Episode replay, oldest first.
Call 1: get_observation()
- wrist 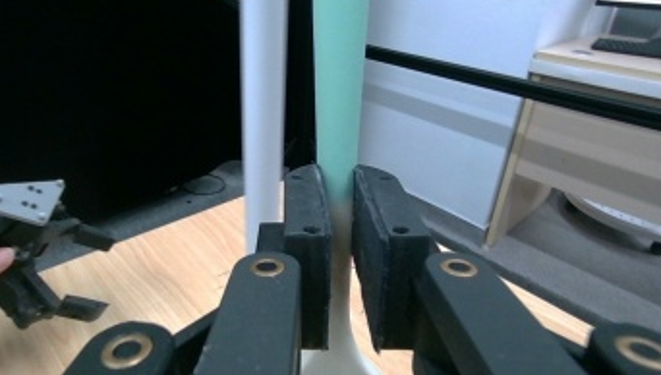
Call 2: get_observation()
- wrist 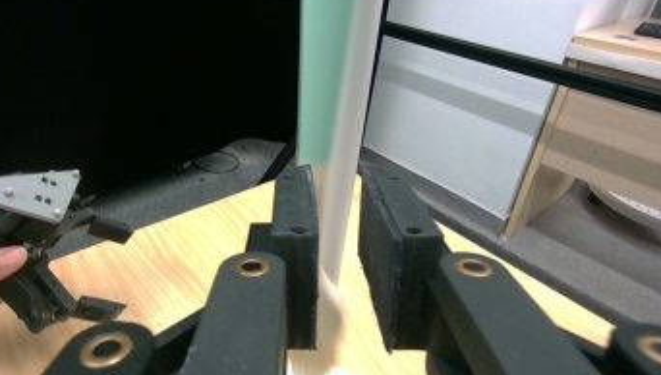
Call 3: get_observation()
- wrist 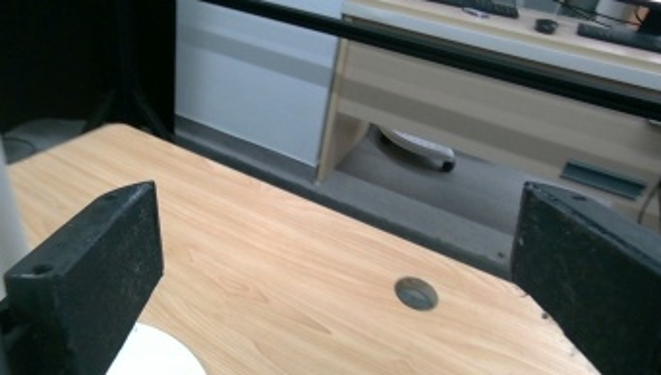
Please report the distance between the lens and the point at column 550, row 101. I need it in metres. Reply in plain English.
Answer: From the look of it, the point at column 550, row 101 is 1.27 m from the camera.
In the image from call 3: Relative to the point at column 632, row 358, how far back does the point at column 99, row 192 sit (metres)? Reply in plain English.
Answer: The additional distance from the camera to the point at column 99, row 192, beyond the point at column 632, row 358, is 0.45 m.
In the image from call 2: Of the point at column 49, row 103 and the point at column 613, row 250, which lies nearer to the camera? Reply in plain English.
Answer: Of the point at column 49, row 103 and the point at column 613, row 250, the one in front from the camera's view is the point at column 49, row 103.
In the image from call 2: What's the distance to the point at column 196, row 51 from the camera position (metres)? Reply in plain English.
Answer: The distance from the camera to the point at column 196, row 51 is 1.49 m.
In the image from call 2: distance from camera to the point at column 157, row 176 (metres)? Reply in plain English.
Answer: From the look of it, the point at column 157, row 176 is 1.73 m from the camera.
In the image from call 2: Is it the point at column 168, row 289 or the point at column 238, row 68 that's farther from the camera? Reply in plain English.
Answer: Checking the point at column 168, row 289 against the point at column 238, row 68, the farther from the camera turns out to be the point at column 238, row 68.
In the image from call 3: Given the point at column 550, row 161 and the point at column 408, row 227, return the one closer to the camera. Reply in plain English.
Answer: Measured from the camera, the closer of the point at column 550, row 161 and the point at column 408, row 227 is the point at column 550, row 161.
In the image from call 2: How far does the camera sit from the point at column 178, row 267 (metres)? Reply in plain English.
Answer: The scene depth at the point at column 178, row 267 is 0.50 m.
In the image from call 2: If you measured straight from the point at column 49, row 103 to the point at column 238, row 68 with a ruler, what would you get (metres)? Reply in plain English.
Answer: The estimated distance from the point at column 238, row 68 to the point at column 49, row 103 is 0.70 m.
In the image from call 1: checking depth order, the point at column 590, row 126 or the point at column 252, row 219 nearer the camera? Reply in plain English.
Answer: In the comparison between the point at column 590, row 126 and the point at column 252, row 219, the closer to the camera is the point at column 252, row 219.
